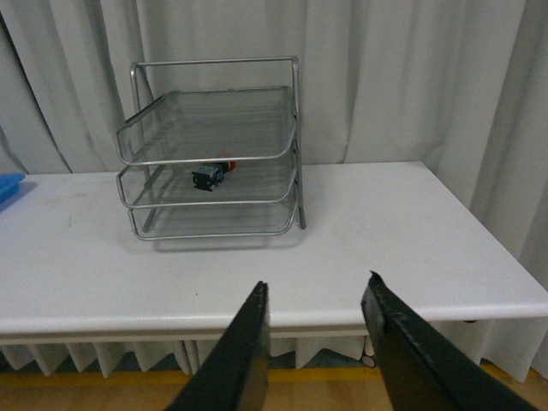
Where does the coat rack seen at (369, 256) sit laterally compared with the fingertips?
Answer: coat rack not visible
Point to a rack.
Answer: (215, 158)
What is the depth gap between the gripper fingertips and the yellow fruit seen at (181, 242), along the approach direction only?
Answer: yellow fruit not found
